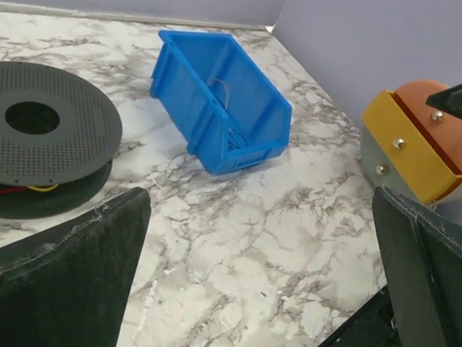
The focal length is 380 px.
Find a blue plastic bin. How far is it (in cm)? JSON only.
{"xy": [238, 129], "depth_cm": 71.9}
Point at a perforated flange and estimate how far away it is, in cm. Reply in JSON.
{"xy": [20, 124], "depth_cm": 45.7}
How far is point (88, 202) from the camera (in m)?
0.477
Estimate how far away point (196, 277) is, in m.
0.479
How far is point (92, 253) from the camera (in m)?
0.101
